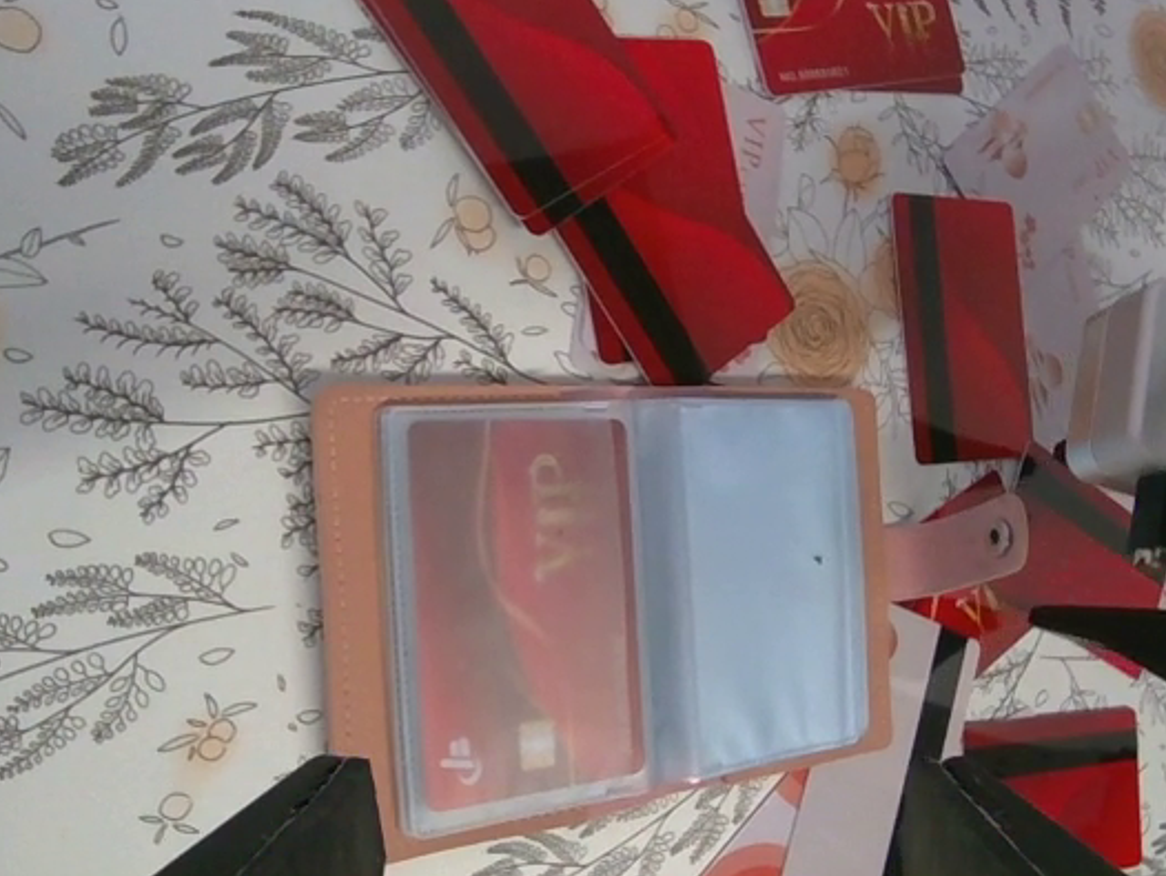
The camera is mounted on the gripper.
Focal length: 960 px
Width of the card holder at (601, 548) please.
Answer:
~3.9 inches
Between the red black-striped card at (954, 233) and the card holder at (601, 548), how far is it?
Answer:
~6.6 inches
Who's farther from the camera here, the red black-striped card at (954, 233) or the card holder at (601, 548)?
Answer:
the red black-striped card
